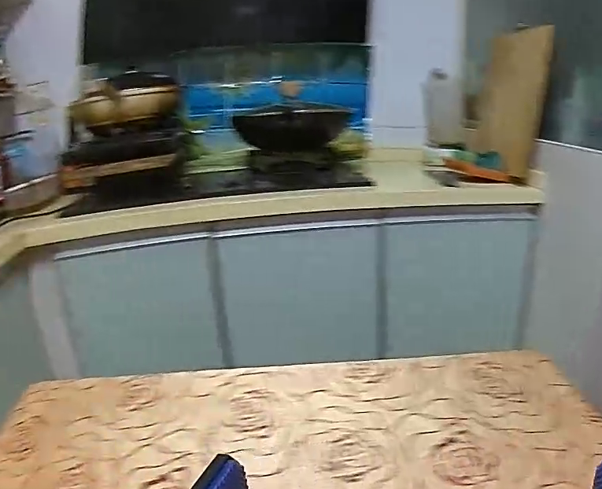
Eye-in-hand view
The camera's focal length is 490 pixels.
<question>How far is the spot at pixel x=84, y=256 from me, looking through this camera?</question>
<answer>97.7cm.</answer>
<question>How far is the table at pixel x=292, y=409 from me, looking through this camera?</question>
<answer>46.2cm.</answer>
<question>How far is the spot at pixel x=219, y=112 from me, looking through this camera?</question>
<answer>146.8cm.</answer>
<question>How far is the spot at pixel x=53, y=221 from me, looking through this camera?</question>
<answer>98.7cm.</answer>
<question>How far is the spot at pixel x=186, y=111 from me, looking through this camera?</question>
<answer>145.5cm.</answer>
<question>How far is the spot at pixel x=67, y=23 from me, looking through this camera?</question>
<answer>131.0cm.</answer>
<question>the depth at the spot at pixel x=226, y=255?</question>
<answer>101.4cm.</answer>
